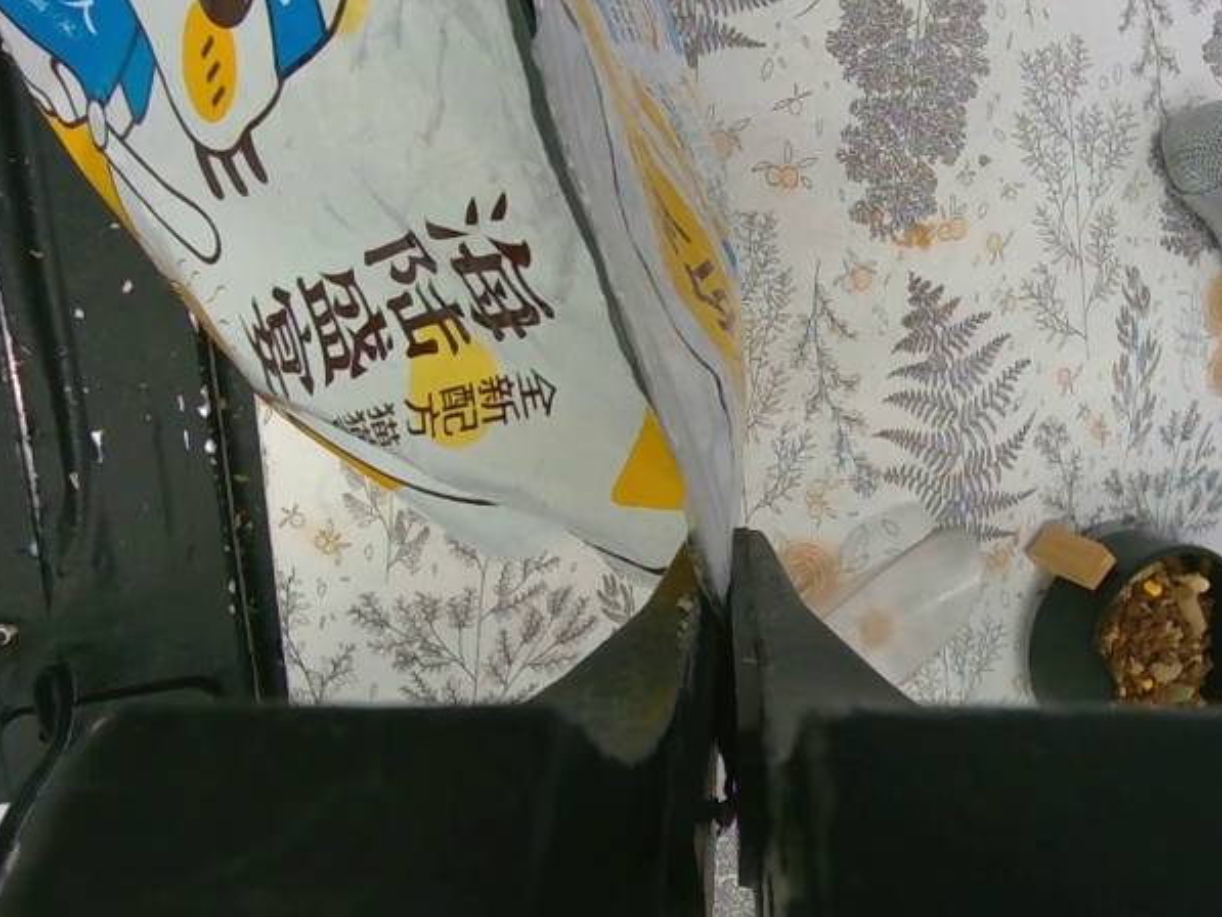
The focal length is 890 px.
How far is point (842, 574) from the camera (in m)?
0.46
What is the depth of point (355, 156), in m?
0.16
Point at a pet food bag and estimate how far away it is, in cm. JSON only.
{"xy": [371, 117], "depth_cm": 15.8}
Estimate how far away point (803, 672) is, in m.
0.09
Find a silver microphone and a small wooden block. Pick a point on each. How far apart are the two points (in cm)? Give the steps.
Silver microphone: at (1214, 150), depth: about 45.5 cm
Small wooden block: at (1065, 553), depth: about 47.1 cm
Gap in the image plane: about 22.3 cm
Depth gap = 47.1 - 45.5 = 1.6 cm
Straight-line distance = sqrt(gap in the image plane^2 + depth gap^2) = sqrt(22.3^2 + 1.6^2) = 22.4 cm
